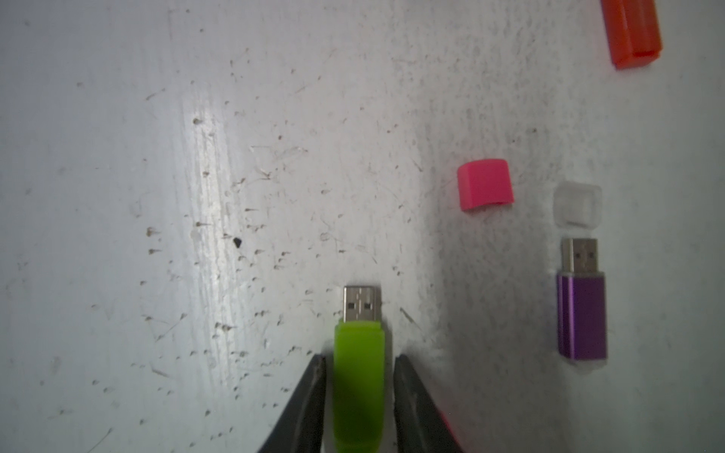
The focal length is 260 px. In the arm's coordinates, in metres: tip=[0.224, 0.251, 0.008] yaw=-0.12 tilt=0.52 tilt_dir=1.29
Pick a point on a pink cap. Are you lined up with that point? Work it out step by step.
Pink cap: at (485, 184)
Spot straight below the gripper: (361, 369)
Error right in the image ≈ 0.048 m
Error up in the image ≈ 0.065 m
Image right, in the arm's axes = (cos(yaw), sin(yaw)) = (cos(-0.12), sin(-0.12)) = (0.993, -0.120)
Image up, in the arm's axes = (-sin(yaw), cos(yaw)) = (0.120, 0.993)
Move = error right × image right + error up × image up = 0.048 × (0.993, -0.120) + 0.065 × (0.120, 0.993) = (0.055, 0.059) m
New position = tip + move = (0.224, 0.251) + (0.055, 0.059) = (0.279, 0.310) m
Length of the move = √(0.055² + 0.059²) = 0.081 m
Lined up (within 0.02 m)? 0.081 ≥ 0.02, so no
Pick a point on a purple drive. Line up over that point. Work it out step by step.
Purple drive: at (582, 313)
Spot straight below the gripper: (361, 369)
Error right in the image ≈ 0.088 m
Error up in the image ≈ 0.018 m
Image right, in the arm's axes = (cos(yaw), sin(yaw)) = (cos(-0.12), sin(-0.12)) = (0.993, -0.120)
Image up, in the arm's axes = (-sin(yaw), cos(yaw)) = (0.120, 0.993)
Move = error right × image right + error up × image up = 0.088 × (0.993, -0.120) + 0.018 × (0.120, 0.993) = (0.090, 0.007) m
New position = tip + move = (0.224, 0.251) + (0.090, 0.007) = (0.314, 0.258) m
Length of the move = √(0.090² + 0.007²) = 0.090 m
Lined up before the move (within 0.02 m)? 0.090 ≥ 0.02, so no
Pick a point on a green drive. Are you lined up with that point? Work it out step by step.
Green drive: at (360, 353)
Spot straight below the gripper: (361, 369)
Error right in the image ≈ -0.001 m
Error up in the image ≈ 0.008 m
Image right, in the arm's axes = (cos(yaw), sin(yaw)) = (cos(-0.12), sin(-0.12)) = (0.993, -0.120)
Image up, in the arm's axes = (-sin(yaw), cos(yaw)) = (0.120, 0.993)
Move = error right × image right + error up × image up = -0.001 × (0.993, -0.120) + 0.008 × (0.120, 0.993) = (0.000, 0.008) m
New position = tip + move = (0.224, 0.251) + (0.000, 0.008) = (0.224, 0.259) m
Length of the move = √(0.000² + 0.008²) = 0.008 m
Lined up (within 0.02 m)? 0.008 < 0.02, so yes
